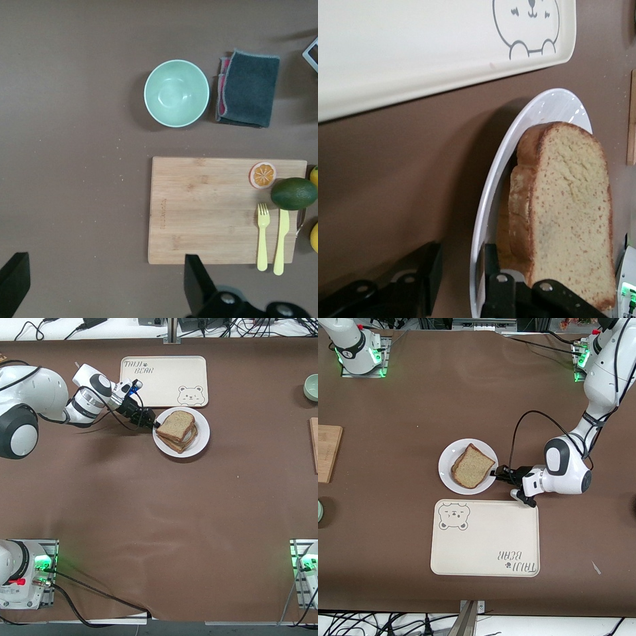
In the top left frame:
check: width of the dark folded cloth @ (248, 88) < 0.24 m? Yes or no? -> Yes
I'm curious how wide the orange slice @ (263, 174) is. -> 0.059 m
How wide must the gripper open to fit around the green bowl @ (176, 93)? -> 0.121 m
